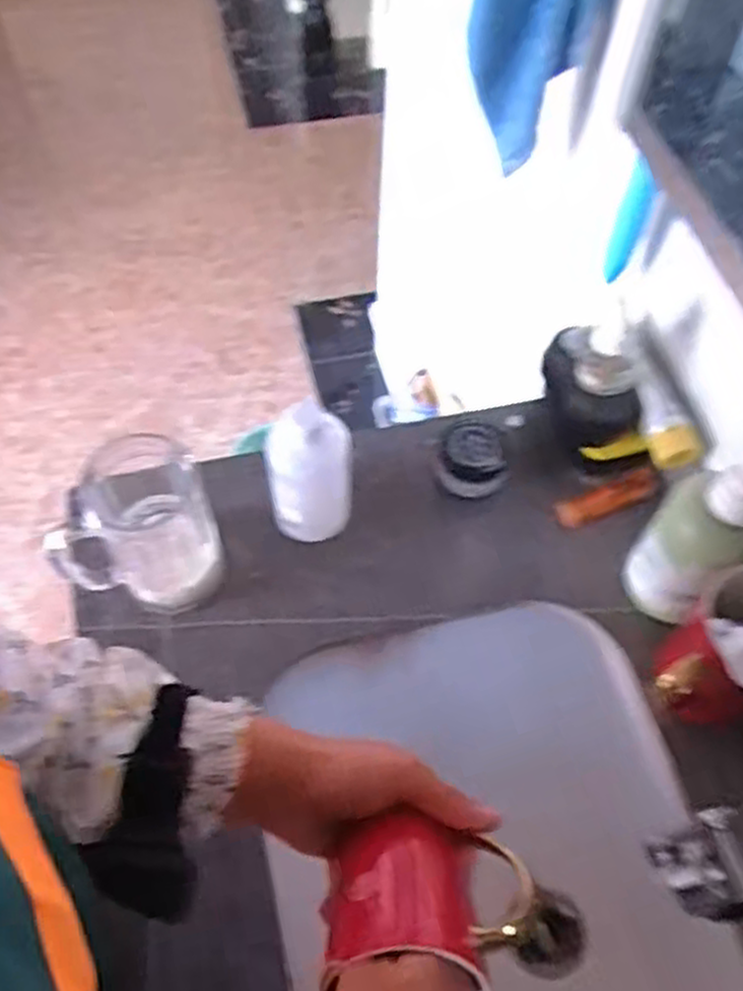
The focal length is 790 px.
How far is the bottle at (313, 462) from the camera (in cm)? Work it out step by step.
Edge pixels: (308, 398), (308, 543)
Actual size ≈ 10.8 cm
Size in pixels = 543 - 398 = 145 px
Distance = focal length * actual size / size in pixels = 790 * 10.8 / 145 = 58.8 cm
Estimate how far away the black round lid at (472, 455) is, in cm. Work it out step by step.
Edge pixels: (472, 420), (472, 500)
Actual size ≈ 6.6 cm
Size in pixels = 500 - 420 = 80 px
Distance = focal length * actual size / size in pixels = 790 * 6.6 / 80 = 65.2 cm
